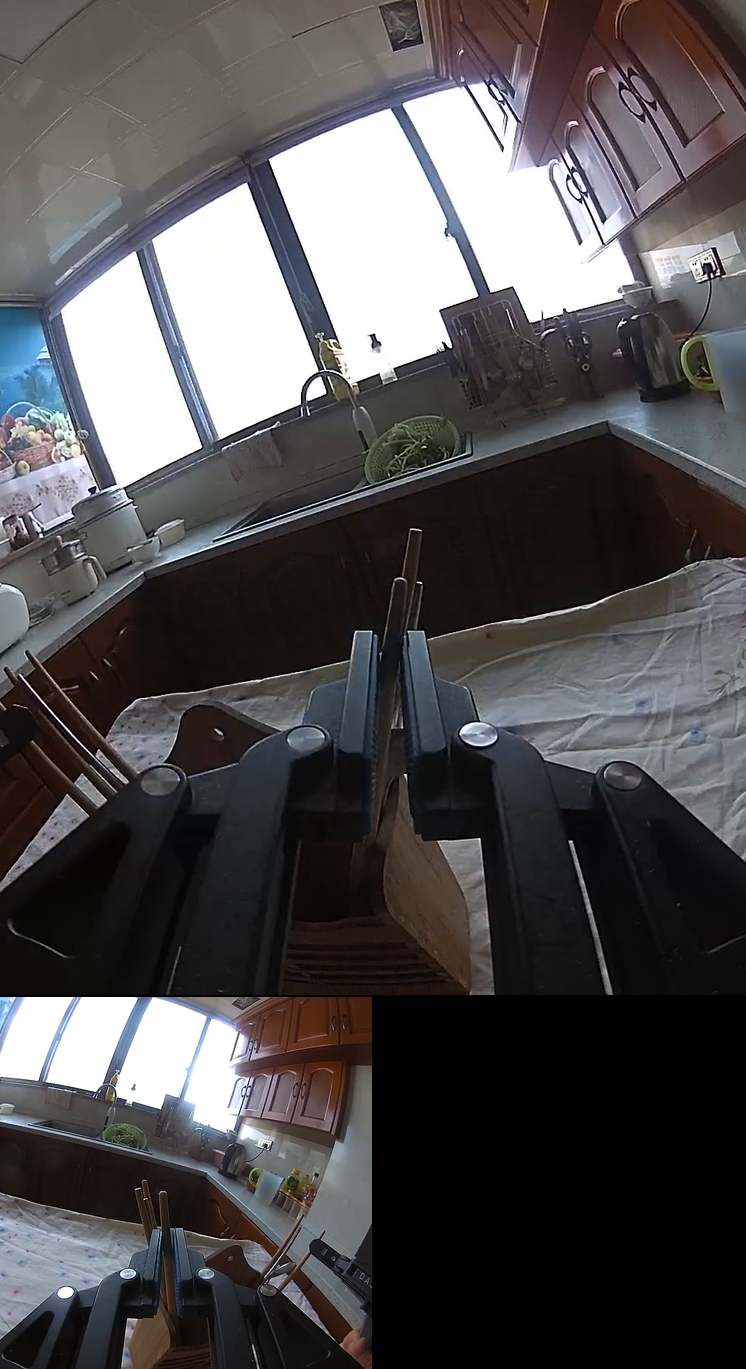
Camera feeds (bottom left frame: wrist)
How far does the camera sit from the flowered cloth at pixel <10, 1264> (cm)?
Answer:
Maybe 21.6 cm.
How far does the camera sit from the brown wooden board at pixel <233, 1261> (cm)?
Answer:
Maybe 19.5 cm.
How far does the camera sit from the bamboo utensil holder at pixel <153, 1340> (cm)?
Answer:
Maybe 13.9 cm.
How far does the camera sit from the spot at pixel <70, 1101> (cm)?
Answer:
Maybe 133.4 cm.
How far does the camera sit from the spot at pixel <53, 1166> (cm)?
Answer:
Maybe 98.4 cm.
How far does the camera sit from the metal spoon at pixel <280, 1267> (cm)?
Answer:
Maybe 21.1 cm.
